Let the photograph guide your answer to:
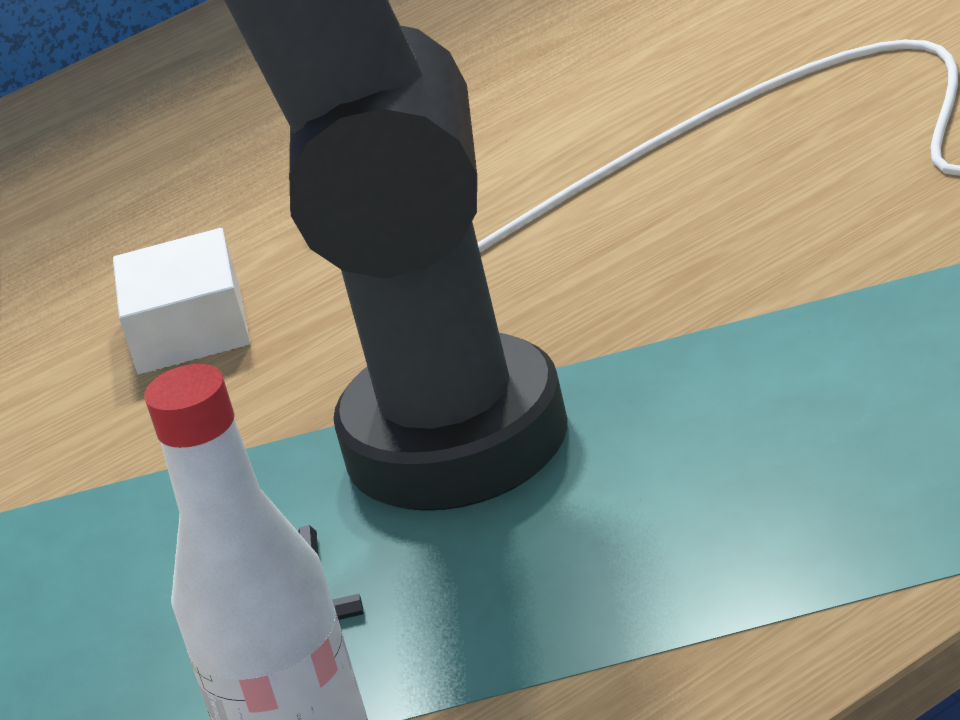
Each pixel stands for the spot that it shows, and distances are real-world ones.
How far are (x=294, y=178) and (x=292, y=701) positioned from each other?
0.27 metres

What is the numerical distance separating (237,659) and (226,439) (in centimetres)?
9.0

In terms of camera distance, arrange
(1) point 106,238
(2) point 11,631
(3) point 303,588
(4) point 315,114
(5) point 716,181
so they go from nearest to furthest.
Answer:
1. (3) point 303,588
2. (4) point 315,114
3. (2) point 11,631
4. (5) point 716,181
5. (1) point 106,238

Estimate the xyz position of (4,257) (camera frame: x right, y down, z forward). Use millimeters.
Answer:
(-289, -62, 1592)

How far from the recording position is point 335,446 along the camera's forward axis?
4.394ft

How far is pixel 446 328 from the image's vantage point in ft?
4.08

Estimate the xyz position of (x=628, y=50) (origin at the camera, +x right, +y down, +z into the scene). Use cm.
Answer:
(9.4, -19.6, 165.4)

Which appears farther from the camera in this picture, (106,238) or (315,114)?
(106,238)

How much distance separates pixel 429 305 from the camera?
123.4 centimetres

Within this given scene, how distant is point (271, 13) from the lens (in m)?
1.15

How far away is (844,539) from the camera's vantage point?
1.19 metres

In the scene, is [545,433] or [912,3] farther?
[912,3]

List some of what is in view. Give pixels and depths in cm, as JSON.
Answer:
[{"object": "box", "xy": [180, 301], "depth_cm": 142.2}]

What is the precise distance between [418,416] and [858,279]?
0.852ft

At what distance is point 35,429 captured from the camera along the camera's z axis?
141.6 centimetres

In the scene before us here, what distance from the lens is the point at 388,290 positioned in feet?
4.04

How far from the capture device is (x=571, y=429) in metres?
1.31

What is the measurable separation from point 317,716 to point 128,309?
0.46 meters
